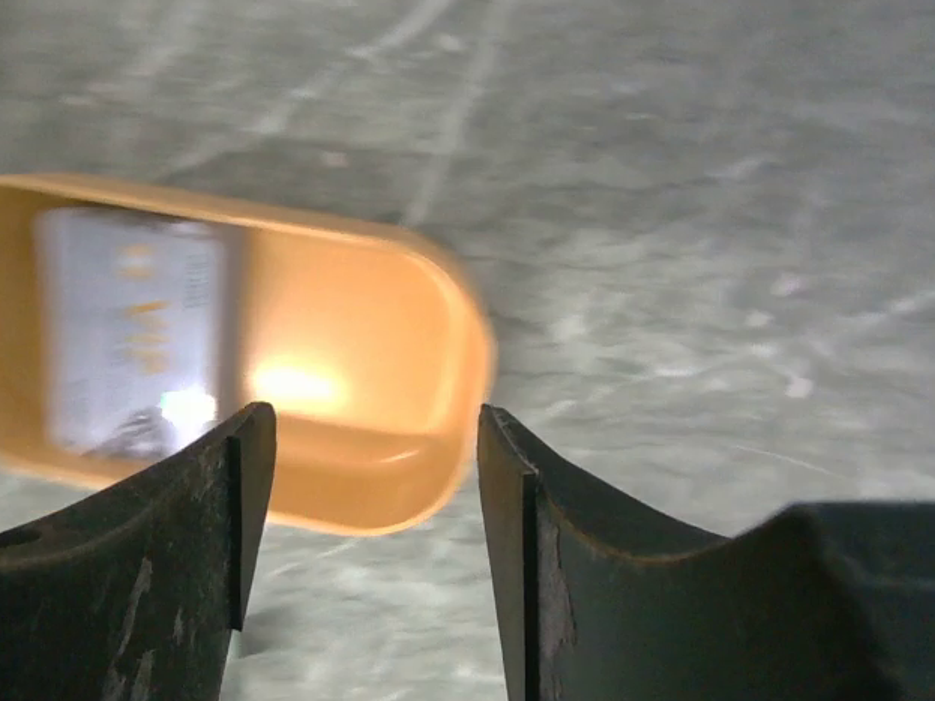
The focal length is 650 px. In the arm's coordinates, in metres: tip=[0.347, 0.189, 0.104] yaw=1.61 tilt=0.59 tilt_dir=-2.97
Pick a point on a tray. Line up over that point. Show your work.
Tray: pixel (450, 350)
Where the gripper would land: (409, 316)
Gap right in the image ≈ 0.015 m
Gap up in the image ≈ -0.014 m
Image right, in the arm's axes = (cos(yaw), sin(yaw)) = (cos(1.61), sin(1.61)) = (-0.039, 0.999)
Image up, in the arm's axes = (-sin(yaw), cos(yaw)) = (-0.999, -0.039)
Move = gap right × image right + gap up × image up = 0.015 × (-0.039, 0.999) + (-0.014) × (-0.999, -0.039) = (0.013, 0.016) m
New position = tip + move = (0.347, 0.189) + (0.013, 0.016) = (0.360, 0.205) m
Distance to move = √(0.013² + 0.016²) = 0.021 m
Lined up before the move (within 0.02 m)? 0.021 ≥ 0.02, so no
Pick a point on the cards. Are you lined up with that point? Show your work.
Cards: pixel (128, 327)
Where the gripper would land: (409, 316)
Gap right in the image ≈ -0.093 m
Gap up in the image ≈ 0.002 m
Image right, in the arm's axes = (cos(yaw), sin(yaw)) = (cos(1.61), sin(1.61)) = (-0.039, 0.999)
Image up, in the arm's axes = (-sin(yaw), cos(yaw)) = (-0.999, -0.039)
Move = gap right × image right + gap up × image up = -0.093 × (-0.039, 0.999) + 0.002 × (-0.999, -0.039) = (0.002, -0.093) m
New position = tip + move = (0.347, 0.189) + (0.002, -0.093) = (0.349, 0.096) m
Distance to move = √(0.002² + (-0.093)²) = 0.093 m
Lined up (within 0.02 m)? 0.093 ≥ 0.02, so no
